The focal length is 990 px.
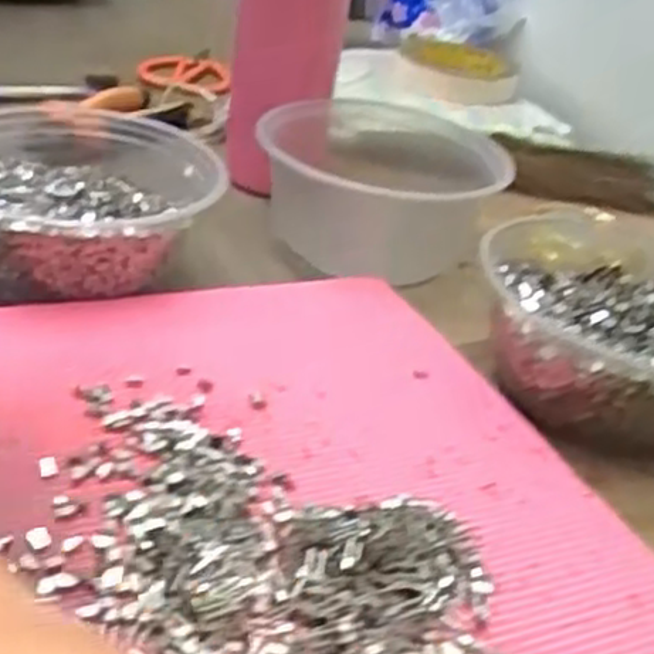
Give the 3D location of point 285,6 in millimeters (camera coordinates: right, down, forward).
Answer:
(-25, -191, 585)

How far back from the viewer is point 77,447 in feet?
1.139

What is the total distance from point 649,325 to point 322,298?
0.156 m

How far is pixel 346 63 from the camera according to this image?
80.0cm

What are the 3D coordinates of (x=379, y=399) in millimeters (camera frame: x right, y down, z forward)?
(22, 30, 413)

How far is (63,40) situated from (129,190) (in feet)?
1.436

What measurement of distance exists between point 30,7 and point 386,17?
0.323 m

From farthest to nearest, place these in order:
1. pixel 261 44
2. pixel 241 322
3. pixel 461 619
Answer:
pixel 261 44, pixel 241 322, pixel 461 619

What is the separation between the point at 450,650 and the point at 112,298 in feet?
0.730

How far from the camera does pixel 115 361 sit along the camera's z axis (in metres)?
0.397

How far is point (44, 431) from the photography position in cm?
35.4

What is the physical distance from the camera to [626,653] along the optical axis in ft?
1.040

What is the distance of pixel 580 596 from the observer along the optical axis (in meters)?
0.334

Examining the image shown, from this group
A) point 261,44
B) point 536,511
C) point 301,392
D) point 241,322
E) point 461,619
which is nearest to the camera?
point 461,619

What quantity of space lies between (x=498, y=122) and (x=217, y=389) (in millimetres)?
431

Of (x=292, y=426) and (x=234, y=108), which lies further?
(x=234, y=108)

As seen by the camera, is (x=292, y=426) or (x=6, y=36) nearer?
(x=292, y=426)

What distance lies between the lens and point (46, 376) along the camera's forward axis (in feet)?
1.269

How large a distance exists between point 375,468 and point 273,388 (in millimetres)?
57

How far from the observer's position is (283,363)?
42.2cm

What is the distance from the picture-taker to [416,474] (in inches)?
14.81

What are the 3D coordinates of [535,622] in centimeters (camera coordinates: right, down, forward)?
(6.7, 9.5, 32.2)

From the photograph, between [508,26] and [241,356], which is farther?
[508,26]
